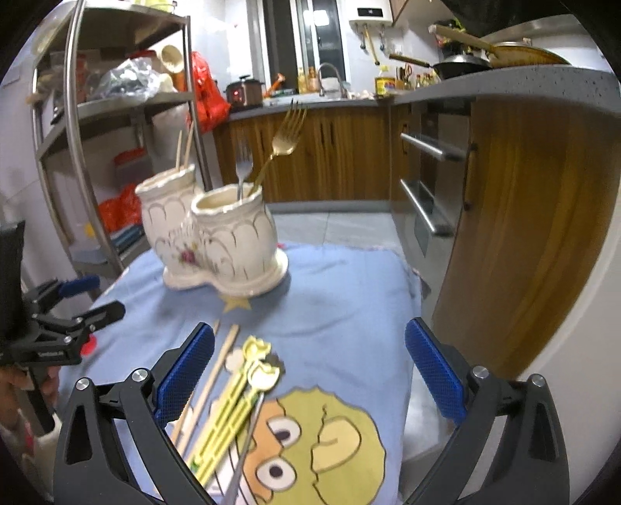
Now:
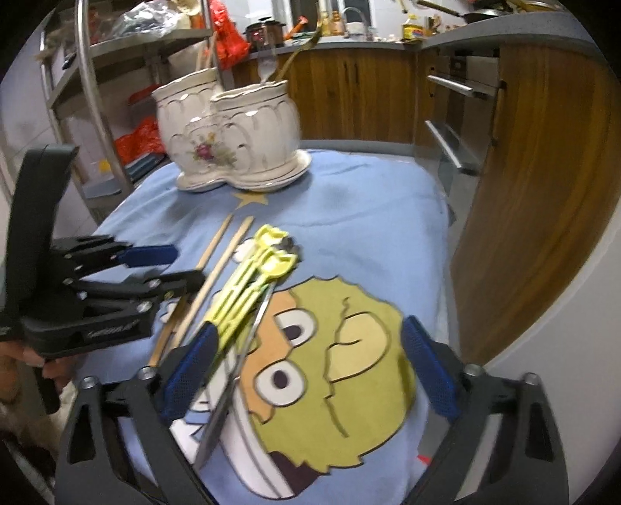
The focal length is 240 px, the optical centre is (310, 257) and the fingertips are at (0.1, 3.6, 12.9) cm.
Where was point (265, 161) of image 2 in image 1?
[246, 273]
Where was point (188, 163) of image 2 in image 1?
[174, 265]
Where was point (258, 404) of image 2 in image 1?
[260, 489]
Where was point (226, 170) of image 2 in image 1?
[210, 274]
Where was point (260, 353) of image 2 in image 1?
[257, 452]
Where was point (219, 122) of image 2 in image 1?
[201, 235]
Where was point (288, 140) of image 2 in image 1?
[267, 250]
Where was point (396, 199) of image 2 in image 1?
[370, 301]
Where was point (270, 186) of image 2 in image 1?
[253, 294]
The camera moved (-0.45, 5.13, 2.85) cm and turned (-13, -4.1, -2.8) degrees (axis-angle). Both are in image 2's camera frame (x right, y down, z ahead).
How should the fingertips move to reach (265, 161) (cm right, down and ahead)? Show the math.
Match in image 1: (246, 273)
Lens distortion: too large to triangulate
Estimated depth ≈ 22.0 cm
Right of the camera ≈ -4.5 cm
Down from the camera ≈ -9.5 cm
Offset = (right, down, depth) − fingertips = (-4.5, -9.5, 22.0) − (0.1, 3.6, 12.9) = (-4.6, -13.1, 9.1) cm
Between the fingers? no
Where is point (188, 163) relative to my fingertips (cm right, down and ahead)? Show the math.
Match in image 1: (174, 265)
Lens distortion: too large to triangulate
Estimated depth ≈ 23.8 cm
Right of the camera ≈ -14.3 cm
Down from the camera ≈ -10.9 cm
Offset = (right, down, depth) − fingertips = (-14.3, -10.9, 23.8) − (0.1, 3.6, 12.9) = (-14.4, -14.5, 10.9) cm
Between the fingers? no
